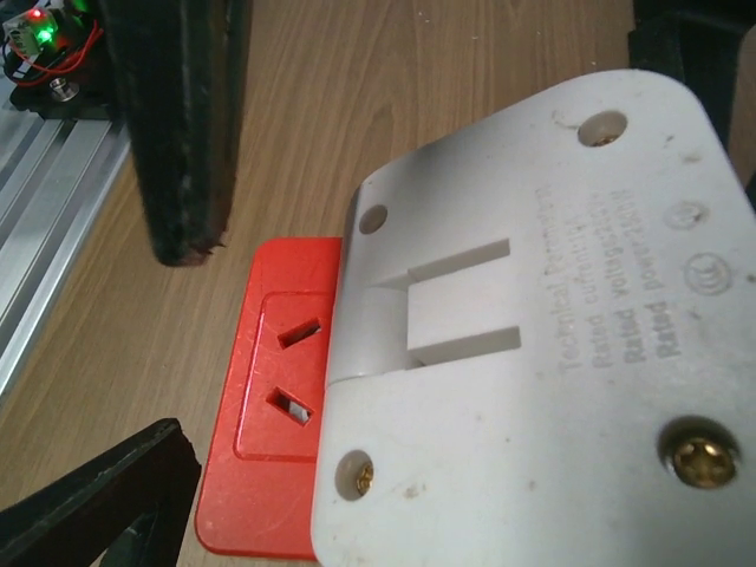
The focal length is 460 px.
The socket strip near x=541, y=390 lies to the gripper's right.
